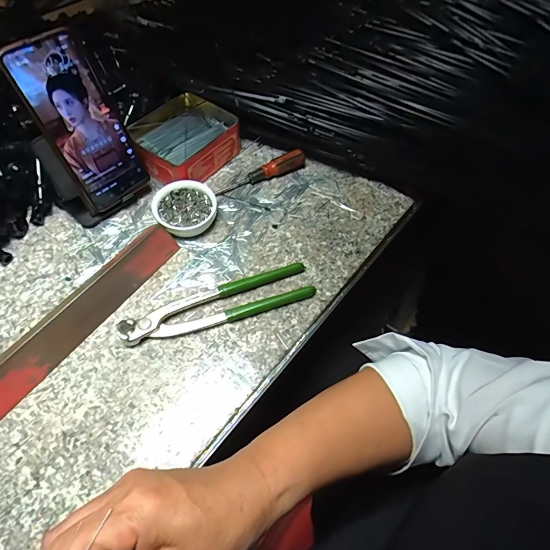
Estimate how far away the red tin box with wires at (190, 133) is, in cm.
49.1
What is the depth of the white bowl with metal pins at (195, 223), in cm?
44.0
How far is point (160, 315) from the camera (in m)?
0.38
